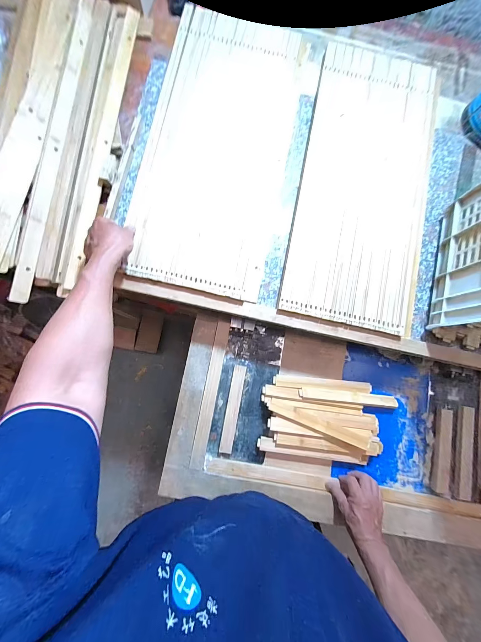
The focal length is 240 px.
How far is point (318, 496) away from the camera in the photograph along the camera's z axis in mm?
582

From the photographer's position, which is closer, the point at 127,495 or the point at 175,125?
the point at 175,125

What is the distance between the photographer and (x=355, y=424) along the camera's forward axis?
1.945 ft

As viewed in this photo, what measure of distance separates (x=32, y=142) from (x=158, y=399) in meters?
1.170

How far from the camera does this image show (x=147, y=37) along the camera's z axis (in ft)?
2.047

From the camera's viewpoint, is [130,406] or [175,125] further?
[130,406]

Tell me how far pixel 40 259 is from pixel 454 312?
2.802 feet

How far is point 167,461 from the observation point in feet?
1.864

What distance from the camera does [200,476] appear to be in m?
0.566

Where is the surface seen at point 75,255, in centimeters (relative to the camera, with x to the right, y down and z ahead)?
(-34.9, -14.0, 51.9)

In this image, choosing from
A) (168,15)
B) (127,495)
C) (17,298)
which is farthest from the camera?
(127,495)

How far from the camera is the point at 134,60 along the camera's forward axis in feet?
2.017

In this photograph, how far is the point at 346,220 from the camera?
0.561 m

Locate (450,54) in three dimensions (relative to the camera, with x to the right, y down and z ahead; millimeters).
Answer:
(556, -707, 649)

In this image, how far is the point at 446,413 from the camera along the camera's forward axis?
63.2cm

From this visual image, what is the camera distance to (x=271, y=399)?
1.932 feet

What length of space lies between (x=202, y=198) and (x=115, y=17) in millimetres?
502

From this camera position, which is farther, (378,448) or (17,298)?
(378,448)

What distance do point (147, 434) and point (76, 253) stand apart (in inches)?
43.83

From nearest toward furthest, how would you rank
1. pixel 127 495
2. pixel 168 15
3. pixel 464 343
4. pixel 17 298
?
1. pixel 17 298
2. pixel 464 343
3. pixel 168 15
4. pixel 127 495

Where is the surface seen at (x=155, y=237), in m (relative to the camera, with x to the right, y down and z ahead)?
(-0.184, -0.181, 0.530)

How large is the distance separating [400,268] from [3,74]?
1013mm

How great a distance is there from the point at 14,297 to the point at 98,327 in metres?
0.312
